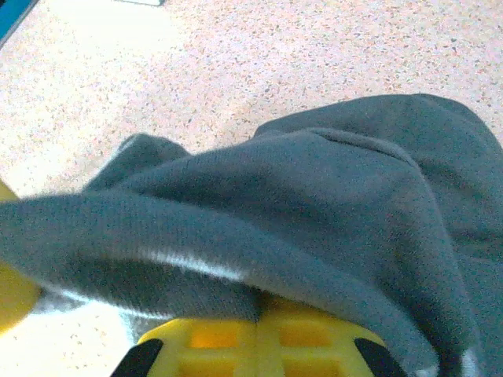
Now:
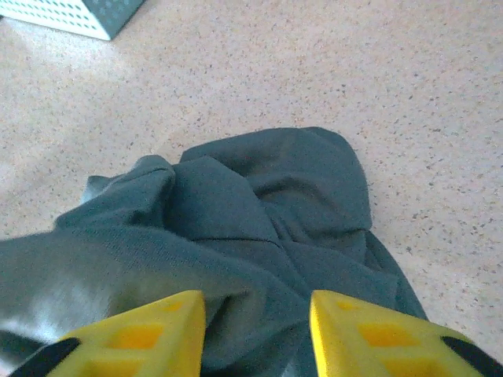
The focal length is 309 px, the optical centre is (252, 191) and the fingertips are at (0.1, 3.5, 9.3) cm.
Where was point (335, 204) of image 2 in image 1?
[484, 194]
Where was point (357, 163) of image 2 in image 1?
[495, 140]
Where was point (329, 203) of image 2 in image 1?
[476, 194]
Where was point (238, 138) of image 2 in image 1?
[324, 110]
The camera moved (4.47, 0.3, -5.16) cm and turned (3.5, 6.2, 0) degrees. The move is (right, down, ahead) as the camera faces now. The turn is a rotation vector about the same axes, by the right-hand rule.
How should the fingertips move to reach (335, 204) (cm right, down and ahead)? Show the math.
Match in image 1: (484, 194)
Lens distortion: small
Corrected for the turn = (484, 194) rotated by (-3.5, -6.2, 0) degrees = (436, 212)
Disparity in x = 436 - 335 = 101 px
Pixels from centre = 436 - 252 = 184 px
Depth = (focal length * move right - pixels from centre * move ahead) / disparity = (309 * 4.47 - 184 * (-5.16)) / 101 = (1381.23 - (-949.44)) / 101 = 2330.67 / 101 = 23.1 cm
Right of the camera = (x - centre x) * depth / focal length = (335 - 252) * 23.1 / 309 = 6.2 cm
Down from the camera = (y - centre y) * depth / focal length = (204 - 191) * 23.1 / 309 = 1.0 cm
From the fingertips = (right, down, depth) - fingertips = (6.2, 1.0, 23.1) - (0.1, 3.5, 9.3) = (6.1, -2.5, 13.8) cm
Between the fingers? no
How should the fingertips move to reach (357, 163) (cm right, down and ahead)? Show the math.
Match in image 1: (495, 140)
Lens distortion: small
Corrected for the turn = (495, 140) rotated by (-3.5, -6.2, 0) degrees = (443, 162)
Disparity in x = 443 - 357 = 86 px
Pixels from centre = 443 - 252 = 191 px
Depth = (focal length * move right - pixels from centre * move ahead) / disparity = (309 * 4.47 - 191 * (-5.16)) / 86 = (1381.23 - (-985.56)) / 86 = 2366.79 / 86 = 27.5 cm
Right of the camera = (x - centre x) * depth / focal length = (357 - 252) * 27.5 / 309 = 9.3 cm
Down from the camera = (y - centre y) * depth / focal length = (163 - 191) * 27.5 / 309 = -2.5 cm
From the fingertips = (right, down, depth) - fingertips = (9.3, -2.5, 27.5) - (0.1, 3.5, 9.3) = (9.2, -6.0, 18.2) cm
Between the fingers? no
